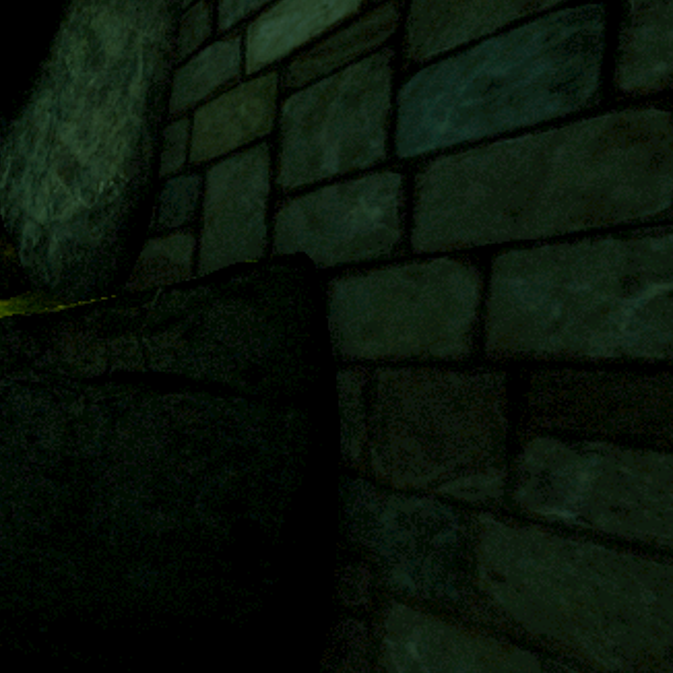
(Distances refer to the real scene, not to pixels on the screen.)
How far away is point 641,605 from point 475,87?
1887mm

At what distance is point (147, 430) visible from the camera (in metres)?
3.20

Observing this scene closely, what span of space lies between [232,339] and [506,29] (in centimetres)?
181

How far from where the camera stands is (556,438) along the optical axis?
94.5 inches

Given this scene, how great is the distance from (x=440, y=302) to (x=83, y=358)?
181cm

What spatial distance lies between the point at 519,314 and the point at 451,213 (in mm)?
521

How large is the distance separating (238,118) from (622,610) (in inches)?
124

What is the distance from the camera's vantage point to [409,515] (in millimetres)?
2807

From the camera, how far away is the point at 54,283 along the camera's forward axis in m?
5.40

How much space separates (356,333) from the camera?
10.2 ft

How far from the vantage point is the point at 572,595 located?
2.33 metres

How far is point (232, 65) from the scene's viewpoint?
13.5ft

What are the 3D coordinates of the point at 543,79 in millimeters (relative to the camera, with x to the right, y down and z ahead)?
(738, -959, 2522)

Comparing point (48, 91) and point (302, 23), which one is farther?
point (48, 91)

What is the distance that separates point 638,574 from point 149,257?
3.60 m

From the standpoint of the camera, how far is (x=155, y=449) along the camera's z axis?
10.4 ft

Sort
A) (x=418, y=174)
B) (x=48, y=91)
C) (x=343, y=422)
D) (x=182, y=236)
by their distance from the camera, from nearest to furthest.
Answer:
(x=418, y=174) → (x=343, y=422) → (x=182, y=236) → (x=48, y=91)

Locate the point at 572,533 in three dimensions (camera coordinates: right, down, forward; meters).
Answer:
(0.72, 0.61, 2.34)

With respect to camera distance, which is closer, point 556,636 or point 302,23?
point 556,636

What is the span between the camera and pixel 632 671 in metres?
2.20

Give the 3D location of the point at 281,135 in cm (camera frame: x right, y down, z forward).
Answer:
(-32, -115, 365)

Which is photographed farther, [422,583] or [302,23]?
[302,23]

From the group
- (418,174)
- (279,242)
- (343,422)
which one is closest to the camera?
(418,174)
